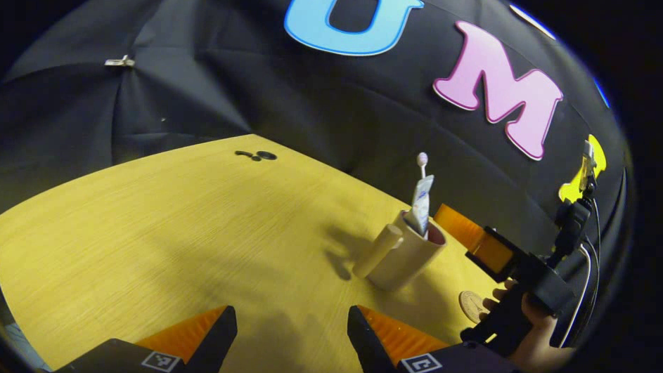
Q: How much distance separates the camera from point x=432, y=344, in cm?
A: 7.8
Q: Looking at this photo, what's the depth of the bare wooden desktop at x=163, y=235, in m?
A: 0.196
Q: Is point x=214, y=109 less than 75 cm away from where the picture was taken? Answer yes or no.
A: Yes
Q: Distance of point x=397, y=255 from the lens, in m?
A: 0.251
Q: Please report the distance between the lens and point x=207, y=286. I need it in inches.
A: 6.7
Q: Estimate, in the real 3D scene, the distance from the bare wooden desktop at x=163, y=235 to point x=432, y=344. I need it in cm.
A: 27.2
